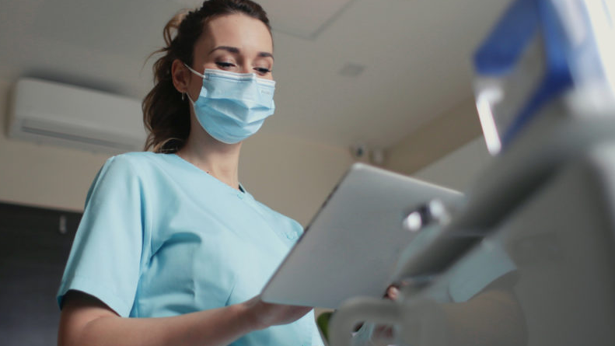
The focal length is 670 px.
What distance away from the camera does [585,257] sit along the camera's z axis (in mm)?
322

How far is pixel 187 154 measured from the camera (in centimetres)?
129

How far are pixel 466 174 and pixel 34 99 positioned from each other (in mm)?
2278

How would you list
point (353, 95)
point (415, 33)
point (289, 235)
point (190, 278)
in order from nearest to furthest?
point (190, 278) < point (289, 235) < point (415, 33) < point (353, 95)

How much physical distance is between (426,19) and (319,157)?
1.55 metres

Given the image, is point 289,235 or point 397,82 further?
point 397,82

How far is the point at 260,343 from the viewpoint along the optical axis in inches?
37.6

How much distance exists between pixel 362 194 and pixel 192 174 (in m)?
0.55

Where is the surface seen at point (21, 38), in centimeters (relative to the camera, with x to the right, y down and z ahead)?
(-139, -65, 322)

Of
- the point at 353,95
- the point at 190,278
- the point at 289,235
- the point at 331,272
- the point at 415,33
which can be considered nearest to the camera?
the point at 331,272

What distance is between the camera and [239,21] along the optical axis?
4.39 ft

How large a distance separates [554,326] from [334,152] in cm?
436

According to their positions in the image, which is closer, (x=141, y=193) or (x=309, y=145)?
(x=141, y=193)

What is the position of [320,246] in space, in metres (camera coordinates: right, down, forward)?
(0.01, 0.07, 0.68)

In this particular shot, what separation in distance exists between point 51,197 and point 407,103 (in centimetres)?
215

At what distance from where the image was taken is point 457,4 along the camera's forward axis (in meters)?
3.20

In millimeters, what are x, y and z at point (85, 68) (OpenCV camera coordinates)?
(-1172, -551, 3516)

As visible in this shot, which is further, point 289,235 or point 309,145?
point 309,145

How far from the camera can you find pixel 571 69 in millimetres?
337

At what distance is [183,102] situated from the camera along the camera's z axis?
146 centimetres

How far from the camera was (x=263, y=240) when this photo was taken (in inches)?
44.0

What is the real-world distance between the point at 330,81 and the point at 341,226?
10.4 feet

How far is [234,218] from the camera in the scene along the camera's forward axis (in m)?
1.11
